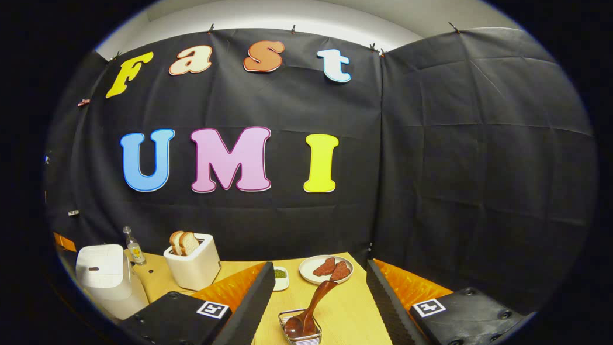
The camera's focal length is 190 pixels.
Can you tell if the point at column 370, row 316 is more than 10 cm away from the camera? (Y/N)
Y

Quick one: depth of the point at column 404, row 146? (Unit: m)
About 0.886 m from the camera.

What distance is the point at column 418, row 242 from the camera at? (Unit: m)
That's 0.720 m.

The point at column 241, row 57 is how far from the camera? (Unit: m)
That's 0.764 m.

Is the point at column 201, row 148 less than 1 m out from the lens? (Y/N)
Y

